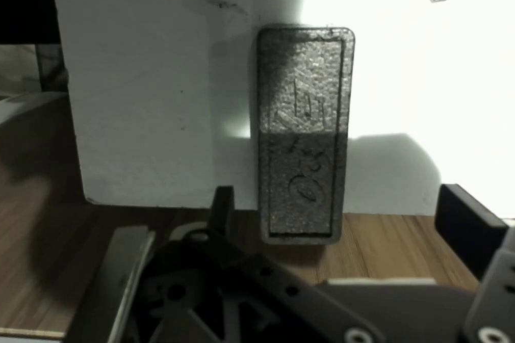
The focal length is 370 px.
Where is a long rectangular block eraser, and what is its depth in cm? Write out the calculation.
Location: (304, 134)
Edges: (295, 244), (306, 27)
Size in pixels = √((306 − 295)² + (244 − 27)²) = 217 px
Actual size ≈ 12.3 cm
Depth = focal length × actual size / size in pixels = 370 × 12.3 / 217 = 21.0 cm
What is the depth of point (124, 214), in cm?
50.3
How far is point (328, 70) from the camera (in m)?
0.20
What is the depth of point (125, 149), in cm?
24.1
